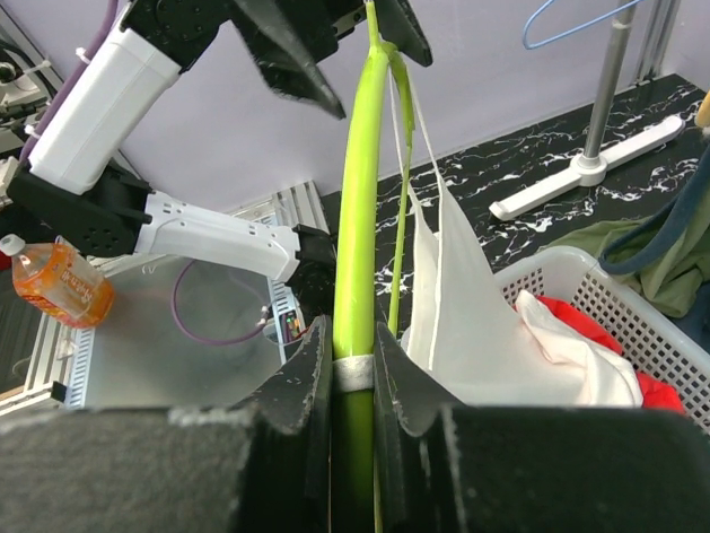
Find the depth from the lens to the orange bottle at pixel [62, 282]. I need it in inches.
28.2 in.
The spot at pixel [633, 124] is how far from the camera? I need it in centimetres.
79.9 cm.
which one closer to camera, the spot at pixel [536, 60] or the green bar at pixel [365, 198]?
The green bar at pixel [365, 198].
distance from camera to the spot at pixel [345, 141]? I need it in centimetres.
86.4 cm.
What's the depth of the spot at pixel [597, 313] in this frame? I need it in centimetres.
54.2 cm.
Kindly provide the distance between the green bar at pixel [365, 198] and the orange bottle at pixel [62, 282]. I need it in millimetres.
752 mm.
